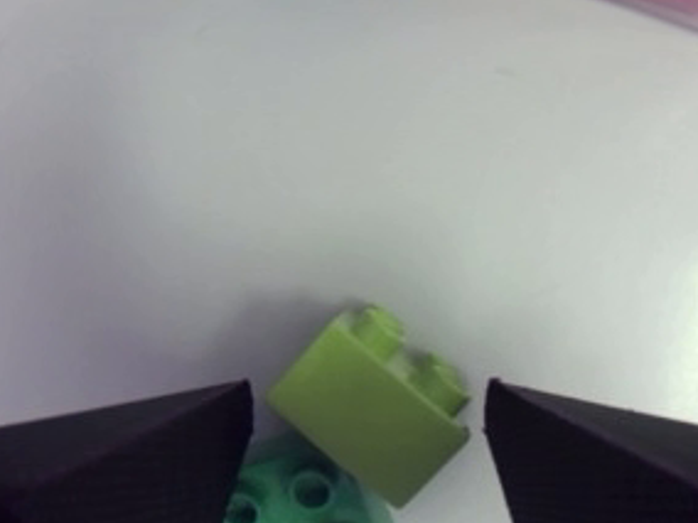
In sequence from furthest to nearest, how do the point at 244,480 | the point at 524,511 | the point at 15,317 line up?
the point at 15,317 > the point at 244,480 > the point at 524,511

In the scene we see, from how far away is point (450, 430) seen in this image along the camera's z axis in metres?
0.103

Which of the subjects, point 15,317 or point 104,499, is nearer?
point 104,499

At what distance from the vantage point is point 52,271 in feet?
0.434

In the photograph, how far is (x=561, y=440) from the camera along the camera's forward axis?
78 mm

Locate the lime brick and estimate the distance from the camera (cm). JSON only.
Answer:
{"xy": [369, 406], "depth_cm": 10.3}

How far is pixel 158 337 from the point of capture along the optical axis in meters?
0.129

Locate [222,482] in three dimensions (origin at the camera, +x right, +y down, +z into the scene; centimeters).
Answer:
(-2.5, 4.3, 10.1)

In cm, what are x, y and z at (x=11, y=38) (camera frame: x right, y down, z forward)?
(-10.1, -6.5, 13.5)

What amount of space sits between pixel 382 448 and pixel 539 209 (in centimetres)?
6.2

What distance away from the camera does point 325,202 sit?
0.125m

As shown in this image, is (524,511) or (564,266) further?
(564,266)

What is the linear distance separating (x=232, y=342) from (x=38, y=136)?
7.8cm

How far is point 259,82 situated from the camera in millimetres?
126

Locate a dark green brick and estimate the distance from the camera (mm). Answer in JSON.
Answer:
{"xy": [313, 519], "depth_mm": 108}

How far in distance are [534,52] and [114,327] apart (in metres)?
0.121

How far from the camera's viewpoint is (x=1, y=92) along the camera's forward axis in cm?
13.5

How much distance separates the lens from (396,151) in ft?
0.403

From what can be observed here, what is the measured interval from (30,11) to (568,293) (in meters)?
0.166
